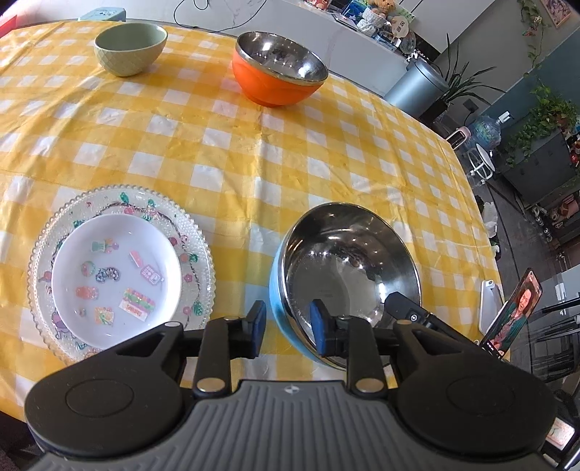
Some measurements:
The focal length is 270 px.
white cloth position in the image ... not in view
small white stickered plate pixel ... [116, 279]
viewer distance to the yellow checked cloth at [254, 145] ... 29.5 cm
